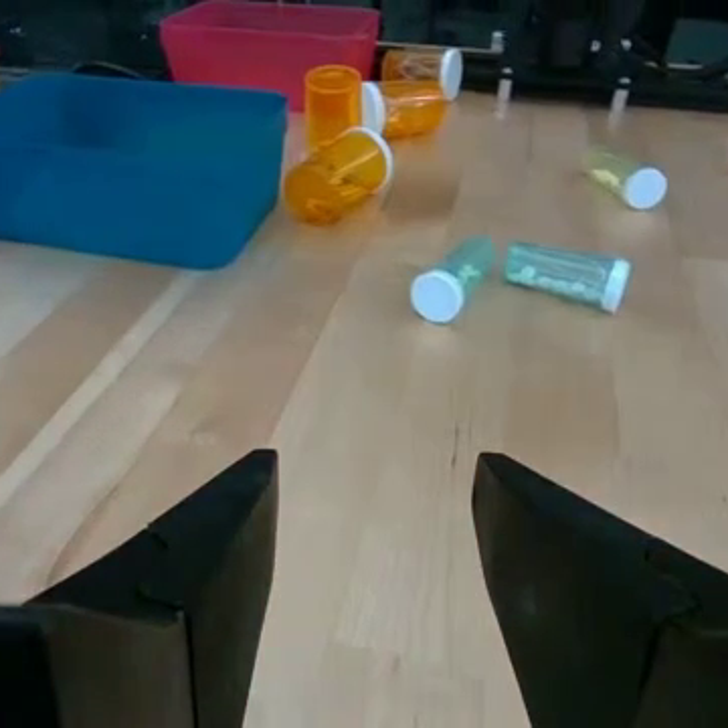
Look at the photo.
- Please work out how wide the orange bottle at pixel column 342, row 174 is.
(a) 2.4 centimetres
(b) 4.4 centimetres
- b
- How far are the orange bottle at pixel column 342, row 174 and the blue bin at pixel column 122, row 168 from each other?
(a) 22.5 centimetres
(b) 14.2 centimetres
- b
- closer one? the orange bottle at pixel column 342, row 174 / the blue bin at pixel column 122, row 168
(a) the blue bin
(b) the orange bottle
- a
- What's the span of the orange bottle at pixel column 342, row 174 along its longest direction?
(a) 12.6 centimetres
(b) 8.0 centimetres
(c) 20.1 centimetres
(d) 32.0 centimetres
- b
